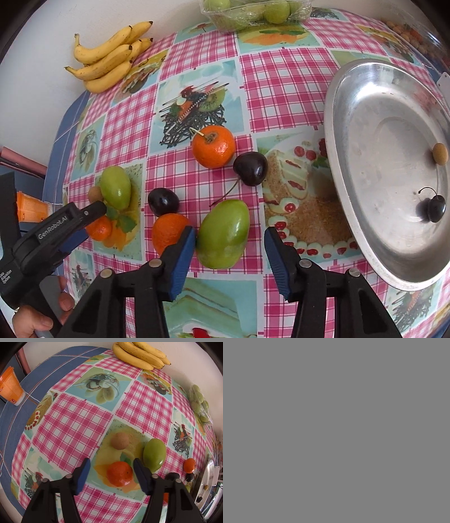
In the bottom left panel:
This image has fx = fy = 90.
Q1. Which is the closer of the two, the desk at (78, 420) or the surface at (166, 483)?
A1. the surface at (166, 483)

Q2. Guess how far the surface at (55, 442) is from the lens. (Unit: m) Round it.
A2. 0.12 metres

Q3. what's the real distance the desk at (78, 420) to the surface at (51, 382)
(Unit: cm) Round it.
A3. 16 centimetres

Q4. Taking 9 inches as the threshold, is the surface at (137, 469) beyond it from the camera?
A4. nope

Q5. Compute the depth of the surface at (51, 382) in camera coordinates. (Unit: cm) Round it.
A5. 15 centimetres

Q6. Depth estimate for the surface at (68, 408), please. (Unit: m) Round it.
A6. 0.14 metres

